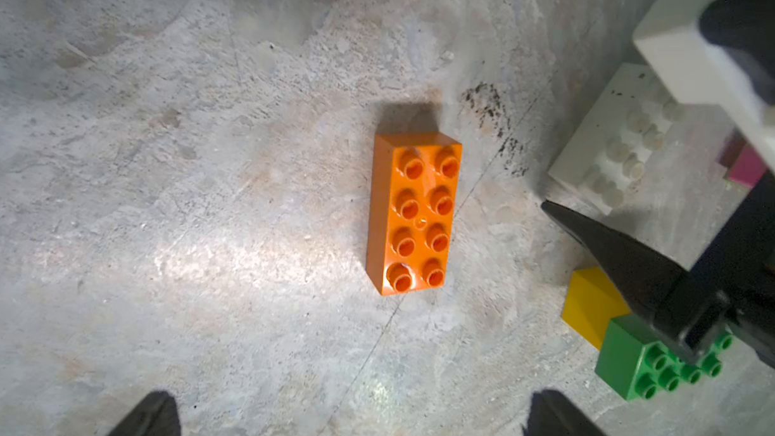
- left or right: which way does the orange brick seen at (417,160) go to reach the yellow brick seen at (594,303)?
= right
- Determine whether the orange brick seen at (417,160) is down or up from the yellow brick seen at (594,303) in the image.
= up
